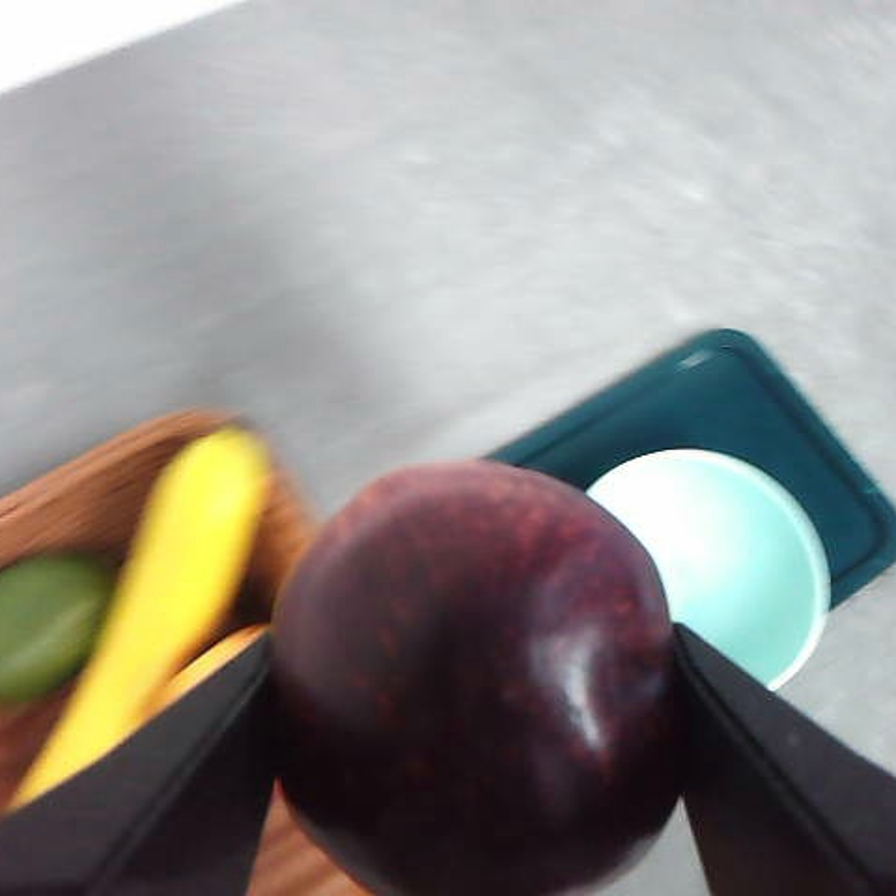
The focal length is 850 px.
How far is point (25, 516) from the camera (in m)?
0.376
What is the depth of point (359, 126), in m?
0.539
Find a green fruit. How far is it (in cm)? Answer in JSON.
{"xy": [21, 624], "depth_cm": 36.3}
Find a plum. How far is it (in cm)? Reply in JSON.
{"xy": [476, 672], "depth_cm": 9.0}
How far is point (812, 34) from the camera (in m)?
0.596
